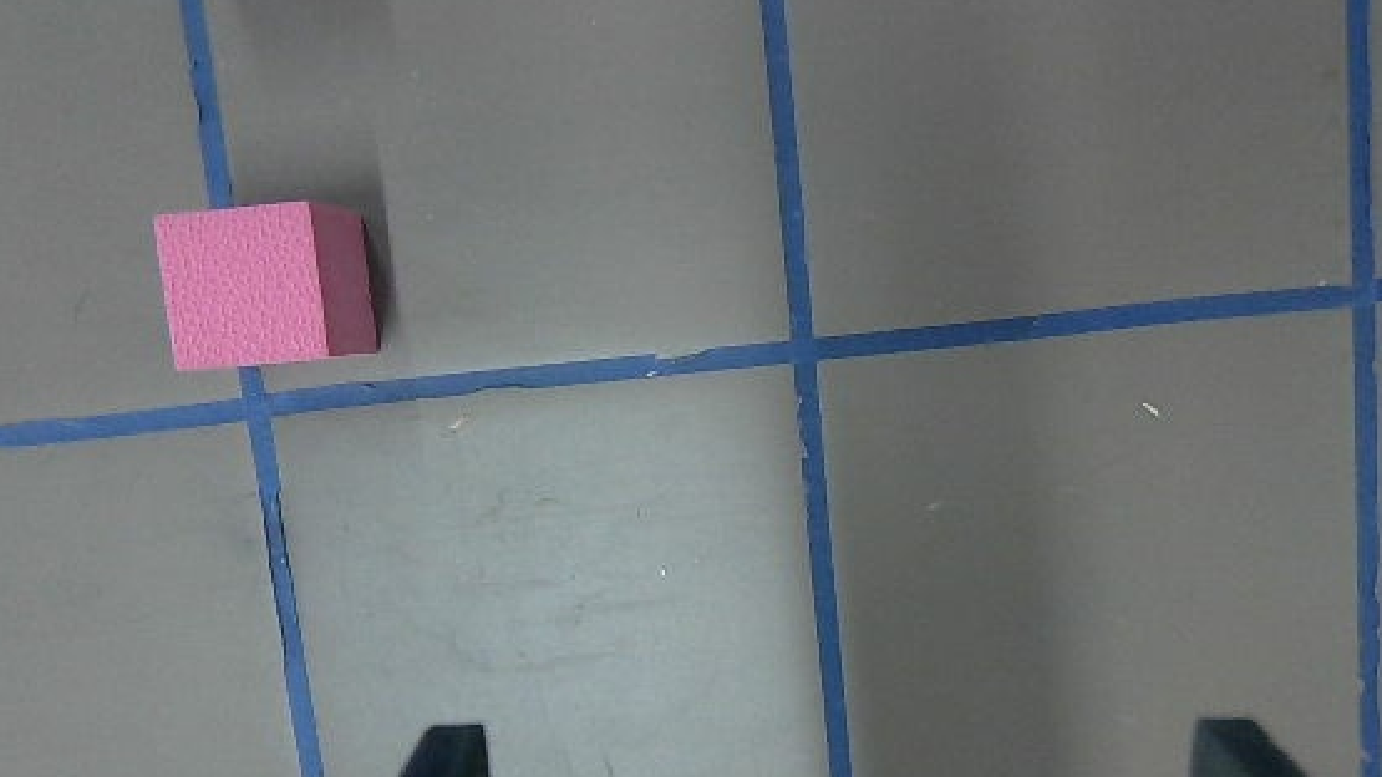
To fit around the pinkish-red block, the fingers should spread 8 centimetres.
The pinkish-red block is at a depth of 44 centimetres.
